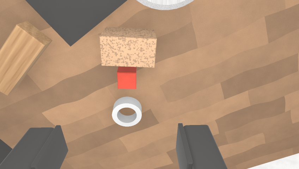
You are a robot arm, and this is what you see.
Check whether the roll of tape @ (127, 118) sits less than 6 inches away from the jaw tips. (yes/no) no
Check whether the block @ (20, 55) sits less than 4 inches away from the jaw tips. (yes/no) no
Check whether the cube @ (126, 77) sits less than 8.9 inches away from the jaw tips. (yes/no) yes
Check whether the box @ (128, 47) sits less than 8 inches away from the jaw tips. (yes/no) yes
